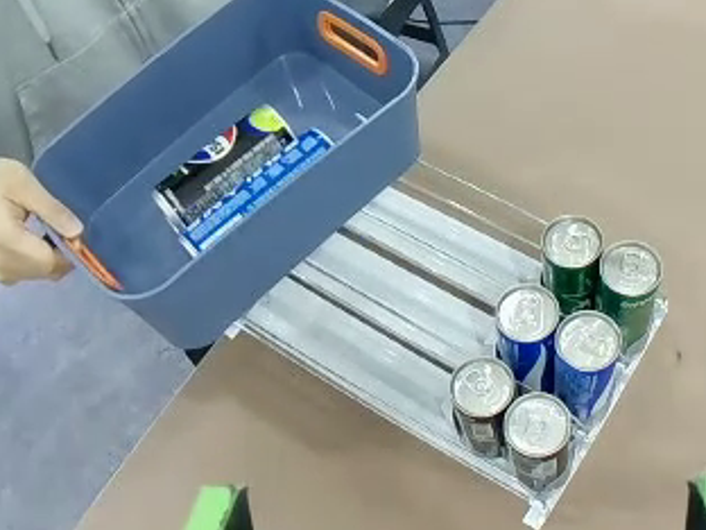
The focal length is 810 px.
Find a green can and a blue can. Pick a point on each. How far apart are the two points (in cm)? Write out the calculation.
Green can: pixel (632, 270), depth ≈ 65.2 cm
Blue can: pixel (587, 343), depth ≈ 62.3 cm
Gap in the image plane ≈ 6.9 cm
Depth gap = 65.2 - 62.3 = 2.9 cm
Total distance = √(gap in the image plane² + depth gap²) = √(6.9² + 2.9²) = 7.5 cm
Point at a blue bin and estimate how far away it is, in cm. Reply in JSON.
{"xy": [290, 48], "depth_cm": 73.1}
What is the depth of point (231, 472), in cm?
73.1
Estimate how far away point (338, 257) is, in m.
0.839
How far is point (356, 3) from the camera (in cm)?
172.2
